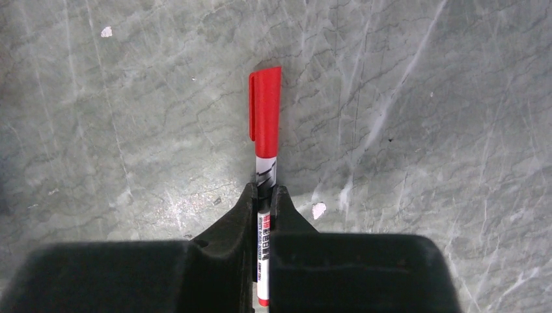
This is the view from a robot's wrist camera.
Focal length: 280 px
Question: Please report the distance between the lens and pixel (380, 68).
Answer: 12.7 centimeters

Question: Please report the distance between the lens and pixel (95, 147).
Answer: 14.4 centimeters

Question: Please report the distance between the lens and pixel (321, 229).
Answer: 16.2 centimeters

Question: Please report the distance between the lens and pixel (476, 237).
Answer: 16.2 centimeters

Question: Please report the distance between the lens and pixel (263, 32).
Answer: 12.2 centimeters

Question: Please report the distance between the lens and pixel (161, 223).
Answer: 16.2 centimeters

